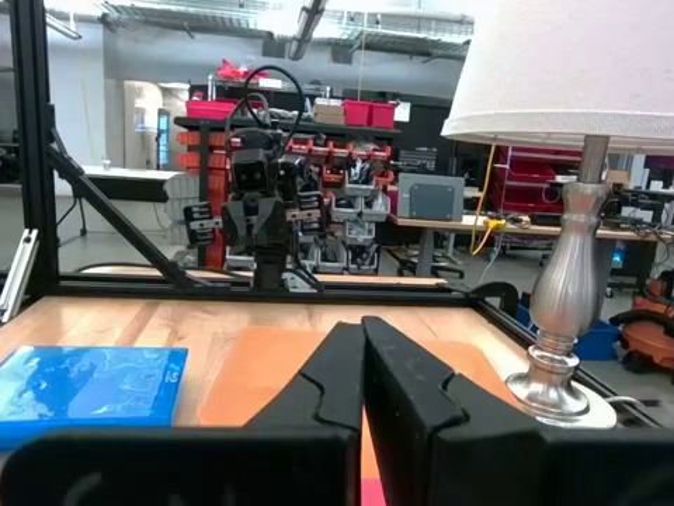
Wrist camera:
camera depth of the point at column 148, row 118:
5.09 m
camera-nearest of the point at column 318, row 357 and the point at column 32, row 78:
The point at column 318, row 357
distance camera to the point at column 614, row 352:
2.73 m
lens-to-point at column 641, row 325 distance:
2.59 m
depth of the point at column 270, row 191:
0.61 m
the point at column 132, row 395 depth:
0.38 m
